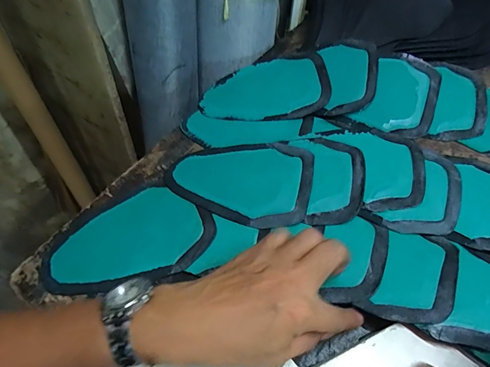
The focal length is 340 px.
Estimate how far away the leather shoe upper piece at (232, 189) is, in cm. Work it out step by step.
Edges: (165, 182), (314, 171)
Real size ≈ 16.3 cm
Size in the image = sqrt((314 - 165)^2 + (182 - 171)^2) = 149 px
Depth = focal length * real size / size in the image = 340 * 16.3 / 149 = 37.2 cm
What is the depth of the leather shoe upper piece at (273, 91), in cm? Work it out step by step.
Edges: (200, 108), (328, 78)
Real size ≈ 17.3 cm
Size in the image = sqrt((328 - 200)^2 + (108 - 78)^2) = 131 px
Depth = focal length * real size / size in the image = 340 * 17.3 / 131 = 44.9 cm
